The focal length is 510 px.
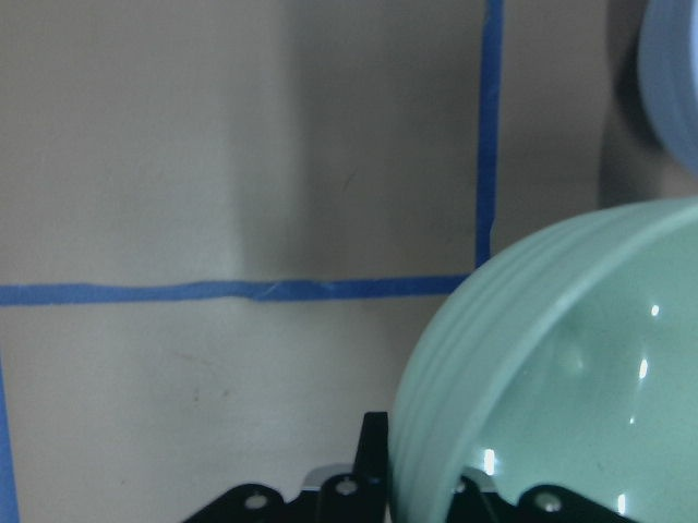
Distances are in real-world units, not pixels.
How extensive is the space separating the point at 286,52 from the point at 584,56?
5.61 inches

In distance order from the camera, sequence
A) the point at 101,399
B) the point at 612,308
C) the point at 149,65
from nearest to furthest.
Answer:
the point at 612,308, the point at 149,65, the point at 101,399

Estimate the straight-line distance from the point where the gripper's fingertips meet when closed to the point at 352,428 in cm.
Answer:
11.0

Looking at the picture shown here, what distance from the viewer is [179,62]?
227 mm

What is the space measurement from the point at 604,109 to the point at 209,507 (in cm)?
24.6

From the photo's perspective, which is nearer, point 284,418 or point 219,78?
point 219,78

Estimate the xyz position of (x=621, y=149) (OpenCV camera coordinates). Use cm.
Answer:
(13.5, -5.7, 25.3)

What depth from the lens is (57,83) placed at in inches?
8.76

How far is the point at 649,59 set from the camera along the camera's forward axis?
213 millimetres

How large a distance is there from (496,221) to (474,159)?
3.3cm

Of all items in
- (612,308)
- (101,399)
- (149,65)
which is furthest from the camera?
(101,399)

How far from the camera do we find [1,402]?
0.24 metres

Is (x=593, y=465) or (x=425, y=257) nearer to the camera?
(x=593, y=465)

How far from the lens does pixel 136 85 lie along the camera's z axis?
0.23 metres

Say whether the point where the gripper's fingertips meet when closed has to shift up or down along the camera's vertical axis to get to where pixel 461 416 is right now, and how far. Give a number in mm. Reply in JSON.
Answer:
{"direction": "up", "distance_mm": 26}

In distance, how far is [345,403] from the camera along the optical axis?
26.3 cm

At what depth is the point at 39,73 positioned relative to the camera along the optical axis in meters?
0.22

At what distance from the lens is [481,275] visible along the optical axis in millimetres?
146

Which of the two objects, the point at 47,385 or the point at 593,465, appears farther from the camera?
the point at 47,385

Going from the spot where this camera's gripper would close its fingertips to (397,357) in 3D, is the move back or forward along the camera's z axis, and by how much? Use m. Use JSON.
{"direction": "forward", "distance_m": 0.102}

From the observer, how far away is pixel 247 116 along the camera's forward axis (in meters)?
0.23

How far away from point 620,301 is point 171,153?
0.636ft

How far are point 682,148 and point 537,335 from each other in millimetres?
159

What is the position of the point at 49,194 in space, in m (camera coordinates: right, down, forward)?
(-0.138, -0.031, 0.230)

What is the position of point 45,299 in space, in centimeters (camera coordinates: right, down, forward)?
(-14.4, 1.7, 23.7)

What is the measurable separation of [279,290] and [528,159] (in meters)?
0.14

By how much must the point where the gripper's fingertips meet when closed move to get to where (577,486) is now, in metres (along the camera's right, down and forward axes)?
(0.064, 0.018, 0.011)
